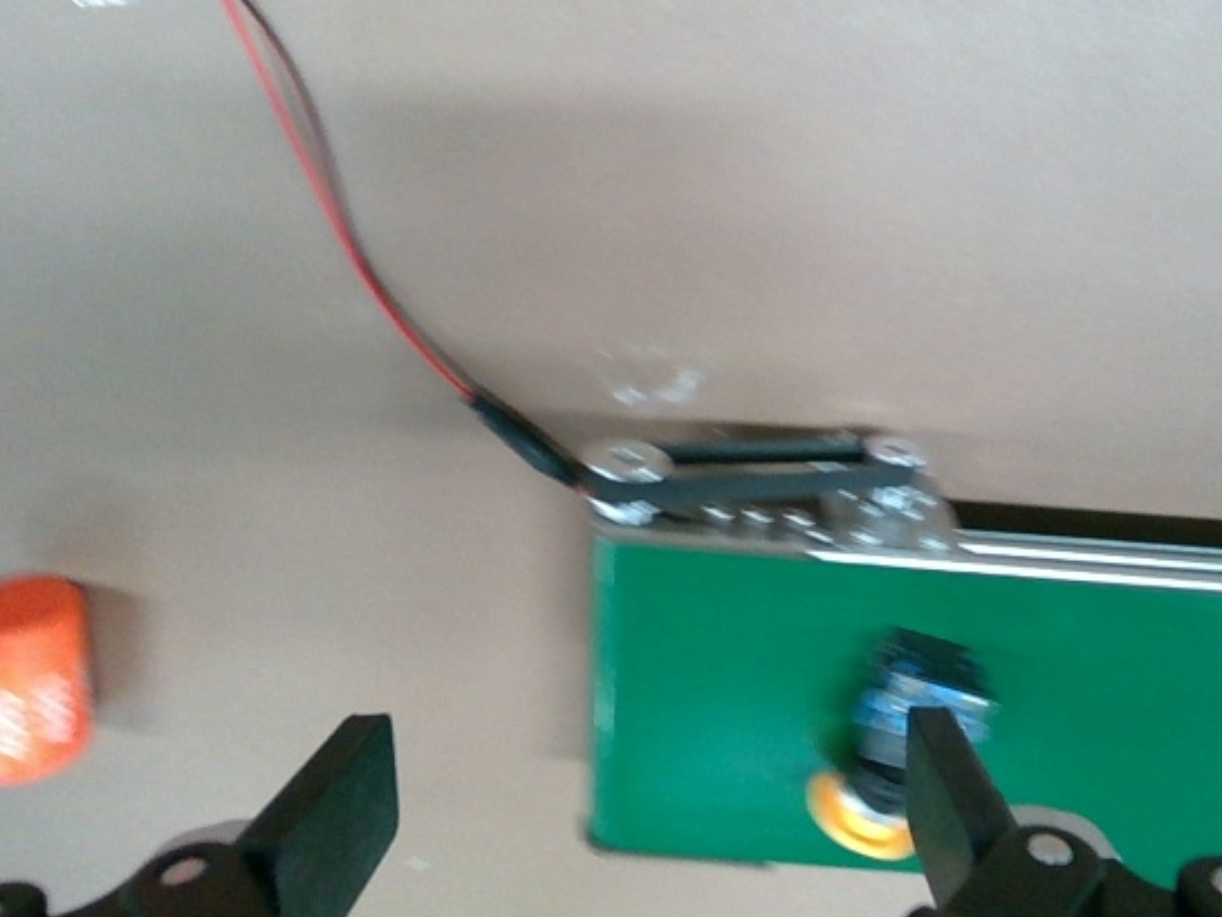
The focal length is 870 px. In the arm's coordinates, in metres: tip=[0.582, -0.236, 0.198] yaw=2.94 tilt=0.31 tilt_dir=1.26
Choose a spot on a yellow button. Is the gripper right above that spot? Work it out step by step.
Yellow button: pixel (857, 823)
Going straight down, the gripper lands at: (701, 360)
Gap right in the image ≈ 0.060 m
Gap up in the image ≈ -0.163 m
Image right, in the arm's axes = (cos(yaw), sin(yaw)) = (cos(2.94), sin(2.94)) = (-0.980, 0.200)
Image up, in the arm's axes = (-sin(yaw), cos(yaw)) = (-0.200, -0.980)
Move = gap right · image right + gap up · image up = 0.060 · (-0.980, 0.200) + (-0.163) · (-0.200, -0.980) = (-0.026, 0.172) m
Target = tip + move = (0.582, -0.236) + (-0.026, 0.172) = (0.556, -0.064) m
Length of the move = √((-0.026)² + 0.172²) = 0.174 m
Lined up (within 0.02 m)? 0.174 ≥ 0.02, so no
